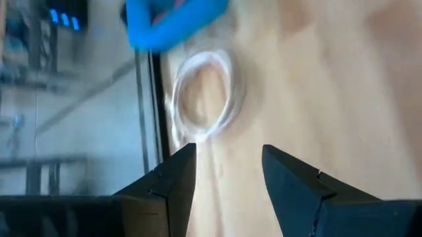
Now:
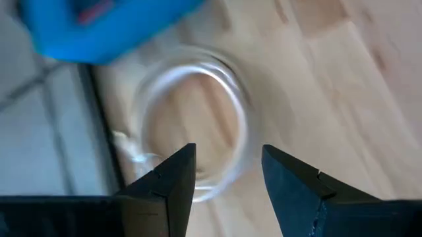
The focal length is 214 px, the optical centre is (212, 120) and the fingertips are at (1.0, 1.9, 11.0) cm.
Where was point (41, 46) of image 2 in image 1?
[130, 39]
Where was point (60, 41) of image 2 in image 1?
[141, 35]
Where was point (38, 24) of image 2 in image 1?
[130, 25]
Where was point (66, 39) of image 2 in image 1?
[144, 35]
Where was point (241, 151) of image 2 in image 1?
[229, 109]
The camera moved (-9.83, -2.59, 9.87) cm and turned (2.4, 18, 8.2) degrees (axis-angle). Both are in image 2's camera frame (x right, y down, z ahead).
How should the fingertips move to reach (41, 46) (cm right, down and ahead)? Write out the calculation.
Match in image 1: (130, 39)
Lens distortion: small
With the camera's turn undone = (130, 39) rotated by (-2.4, -18, -8.2) degrees = (28, 54)
Shift in x = 28 - 41 = -13 px
Pixels from centre = 28 - 212 = -184 px
Depth = (focal length * move right - pixels from centre * move ahead) / shift = (214 * (-9.83) - (-184) * 9.87) / (-13) = (-2103.62 - (-1816.08)) / (-13) = -287.54 / (-13) = 22.1 cm
Right of the camera ≈ -17.9 cm
Down from the camera ≈ -7.8 cm
From the fingertips = (right, down, depth) - fingertips = (-17.9, -7.8, 22.1) - (1.0, 1.9, 11.0) = (-18.9, -9.7, 11.1) cm
Would closing now pinch that exact spot? no
